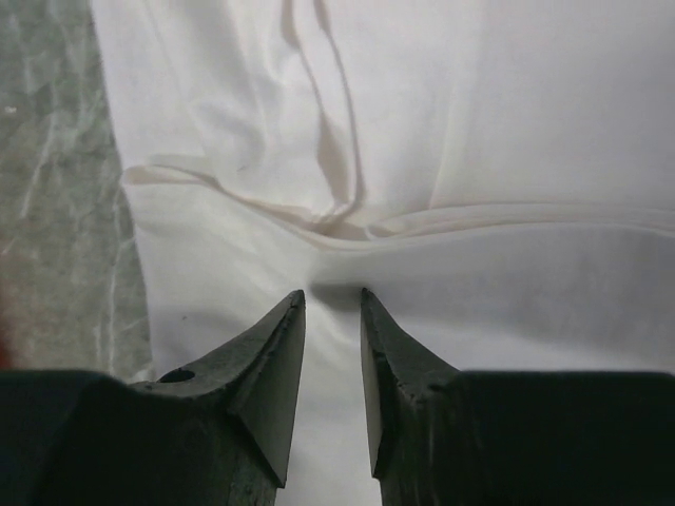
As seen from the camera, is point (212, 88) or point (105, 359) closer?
point (212, 88)

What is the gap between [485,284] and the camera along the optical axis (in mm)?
168

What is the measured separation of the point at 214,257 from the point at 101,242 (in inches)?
3.27

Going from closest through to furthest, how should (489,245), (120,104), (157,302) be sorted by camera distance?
(489,245), (120,104), (157,302)

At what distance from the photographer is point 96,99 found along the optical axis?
0.212m

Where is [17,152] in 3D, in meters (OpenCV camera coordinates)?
(-0.198, -0.060, 0.247)

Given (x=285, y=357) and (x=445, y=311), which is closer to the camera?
(x=285, y=357)

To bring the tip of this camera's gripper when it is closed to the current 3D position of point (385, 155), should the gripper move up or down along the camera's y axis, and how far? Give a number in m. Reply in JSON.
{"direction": "up", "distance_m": 0.057}

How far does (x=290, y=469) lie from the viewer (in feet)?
0.807

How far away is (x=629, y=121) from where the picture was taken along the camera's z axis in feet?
0.436

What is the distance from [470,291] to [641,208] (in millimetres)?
66

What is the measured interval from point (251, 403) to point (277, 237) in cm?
12.5

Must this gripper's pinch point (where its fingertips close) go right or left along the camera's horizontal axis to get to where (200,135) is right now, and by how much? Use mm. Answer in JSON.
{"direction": "left", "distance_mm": 63}

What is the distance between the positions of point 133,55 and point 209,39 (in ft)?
0.148

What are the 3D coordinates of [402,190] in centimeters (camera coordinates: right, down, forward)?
(2.3, -2.4, 16.7)

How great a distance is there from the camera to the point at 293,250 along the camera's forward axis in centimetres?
19.0

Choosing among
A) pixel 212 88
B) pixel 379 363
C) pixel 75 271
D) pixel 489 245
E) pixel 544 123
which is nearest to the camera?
pixel 379 363

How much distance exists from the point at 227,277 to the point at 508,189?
143 millimetres

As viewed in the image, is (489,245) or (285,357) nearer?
(285,357)

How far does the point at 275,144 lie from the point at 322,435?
0.157m

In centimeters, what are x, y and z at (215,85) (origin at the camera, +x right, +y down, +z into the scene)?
(-5.8, -7.4, 18.4)

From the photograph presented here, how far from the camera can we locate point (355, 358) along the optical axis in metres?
0.203

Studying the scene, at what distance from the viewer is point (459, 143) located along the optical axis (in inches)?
6.07

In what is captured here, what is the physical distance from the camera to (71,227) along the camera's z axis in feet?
0.823

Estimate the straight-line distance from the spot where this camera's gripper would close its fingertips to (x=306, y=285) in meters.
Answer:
0.048

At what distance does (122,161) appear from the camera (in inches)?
8.59

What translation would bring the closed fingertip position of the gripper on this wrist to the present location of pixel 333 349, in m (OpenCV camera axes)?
(-0.001, 0.030, 0.055)
